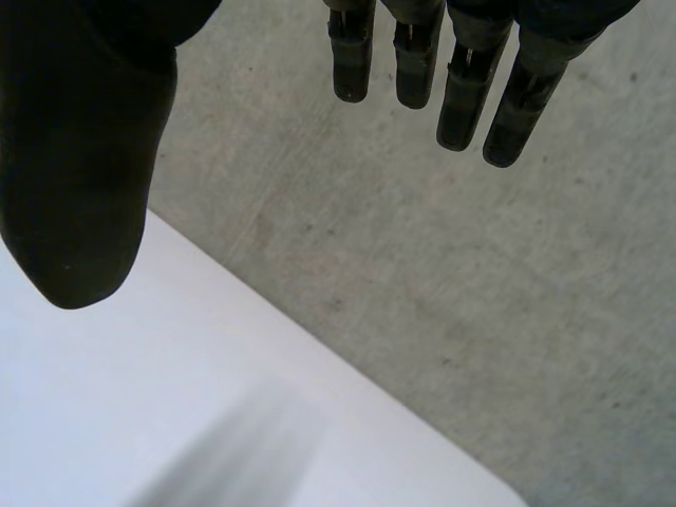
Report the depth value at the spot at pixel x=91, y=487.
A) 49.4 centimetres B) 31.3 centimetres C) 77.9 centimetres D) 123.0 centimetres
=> B
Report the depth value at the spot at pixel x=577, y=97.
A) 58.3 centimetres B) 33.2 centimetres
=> A
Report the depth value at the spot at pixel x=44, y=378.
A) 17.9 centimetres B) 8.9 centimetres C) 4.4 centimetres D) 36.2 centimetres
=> D
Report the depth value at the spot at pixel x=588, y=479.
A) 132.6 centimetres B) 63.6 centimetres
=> B
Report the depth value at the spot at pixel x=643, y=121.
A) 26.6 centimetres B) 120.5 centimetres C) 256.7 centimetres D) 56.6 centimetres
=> D
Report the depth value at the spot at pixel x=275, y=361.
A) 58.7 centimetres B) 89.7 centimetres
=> A
